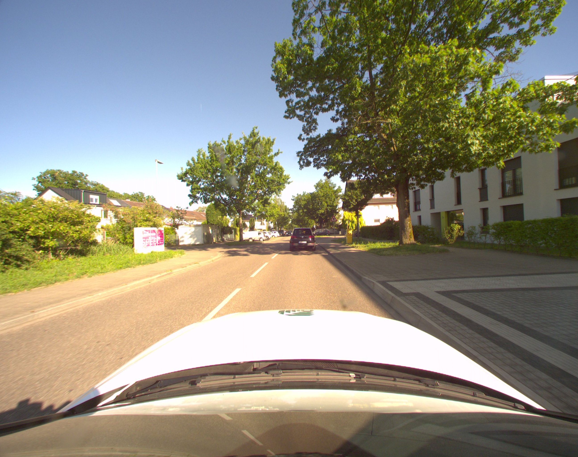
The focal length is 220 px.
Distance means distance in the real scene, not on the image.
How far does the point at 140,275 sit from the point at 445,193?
22.9 meters

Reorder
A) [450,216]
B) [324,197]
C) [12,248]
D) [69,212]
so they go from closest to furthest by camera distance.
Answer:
[12,248] < [69,212] < [450,216] < [324,197]

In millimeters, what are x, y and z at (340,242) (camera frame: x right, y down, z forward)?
(4756, 1475, 21819)

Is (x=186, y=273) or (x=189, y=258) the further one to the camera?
(x=189, y=258)

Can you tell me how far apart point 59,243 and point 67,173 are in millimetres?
61292

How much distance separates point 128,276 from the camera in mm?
7173

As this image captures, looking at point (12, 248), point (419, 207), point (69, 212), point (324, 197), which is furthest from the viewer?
point (324, 197)

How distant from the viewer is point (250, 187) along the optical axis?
25.9m

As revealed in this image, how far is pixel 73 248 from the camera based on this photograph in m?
10.7

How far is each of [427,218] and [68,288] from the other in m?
25.8

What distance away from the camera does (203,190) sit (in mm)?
22401

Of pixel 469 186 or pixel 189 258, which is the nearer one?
pixel 189 258

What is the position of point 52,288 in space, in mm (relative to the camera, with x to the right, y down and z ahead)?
(-6379, 1596, 5738)

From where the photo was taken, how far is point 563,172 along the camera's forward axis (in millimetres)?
11204

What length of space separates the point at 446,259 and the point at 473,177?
42.2 ft

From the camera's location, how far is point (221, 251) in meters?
16.9

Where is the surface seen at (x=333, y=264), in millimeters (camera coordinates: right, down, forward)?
(1675, 1537, 9050)

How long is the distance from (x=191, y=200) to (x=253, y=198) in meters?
6.95

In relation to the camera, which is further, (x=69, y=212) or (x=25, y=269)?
(x=69, y=212)

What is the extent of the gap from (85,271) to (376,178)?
14167mm

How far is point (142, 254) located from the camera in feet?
36.9

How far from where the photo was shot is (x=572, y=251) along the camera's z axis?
23.5 feet

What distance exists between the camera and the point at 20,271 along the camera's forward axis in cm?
749
